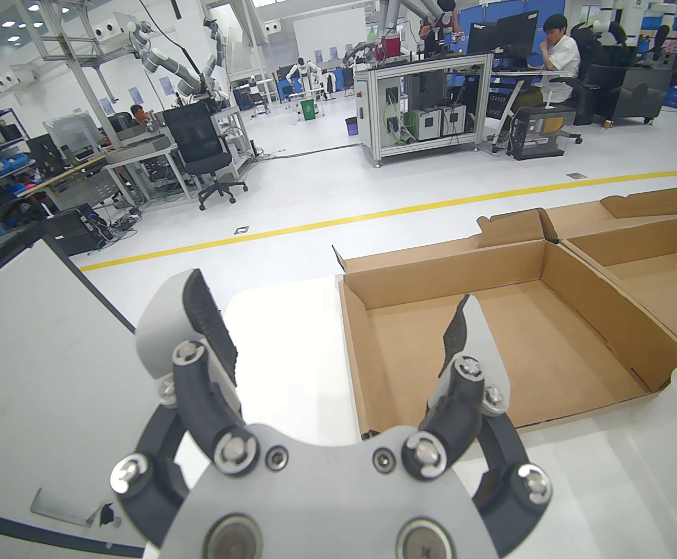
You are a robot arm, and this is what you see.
The spot at pixel (207,127) vs the spot at pixel (137,279): is the first one nearer the camera? Return a boolean.
false
What is the distance between the camera and the spot at pixel (107,195) in cm?
314
So how far away from us is the spot at pixel (445,209) in this picture in cm?
196
depth from camera for the spot at pixel (139,279)
Use cm.
199
Find the depth of the spot at pixel (563,297). Use cm.
35
What is the distance between the camera and the spot at pixel (592,468) in cm?
20
